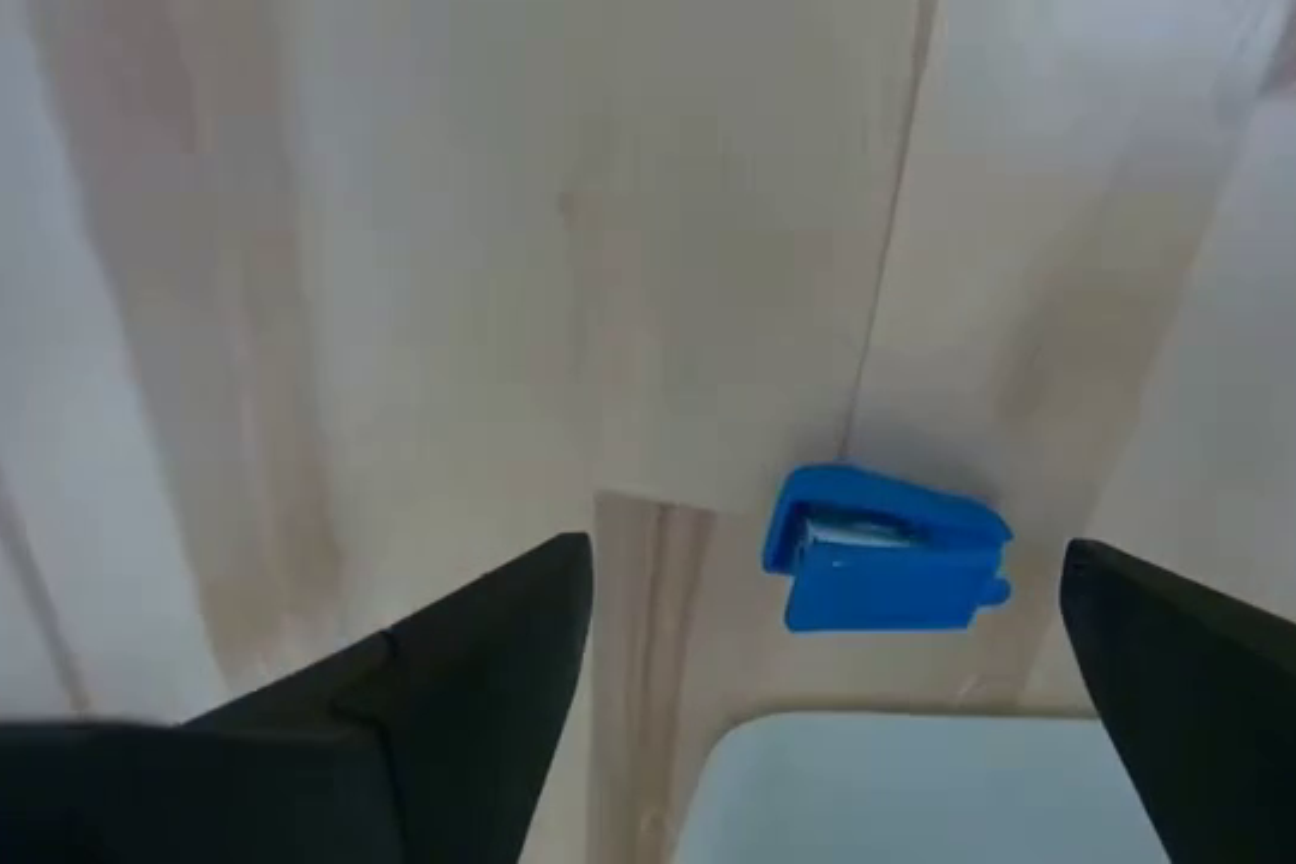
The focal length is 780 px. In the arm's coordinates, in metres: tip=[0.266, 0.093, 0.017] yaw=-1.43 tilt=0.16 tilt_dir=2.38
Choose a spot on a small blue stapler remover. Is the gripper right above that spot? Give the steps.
Small blue stapler remover: pixel (886, 543)
Going straight down, the gripper lands at: (838, 544)
Error right in the image ~ 0.007 m
Error up in the image ~ -0.001 m
Image right, in the arm's axes = (cos(yaw), sin(yaw)) = (cos(-1.43), sin(-1.43)) = (0.140, -0.990)
Image up, in the arm's axes = (-sin(yaw), cos(yaw)) = (0.990, 0.140)
Move = error right * image right + error up * image up = 0.007 * (0.140, -0.990) + (-0.001) * (0.990, 0.140) = (0.000, -0.007) m
Goal = tip + move = (0.266, 0.093) + (0.000, -0.007) = (0.266, 0.086) m
Length of the move = sqrt(0.000**2 + (-0.007)**2) = 0.007 m
Lined up (within 0.02 m)? 0.007 < 0.02, so yes
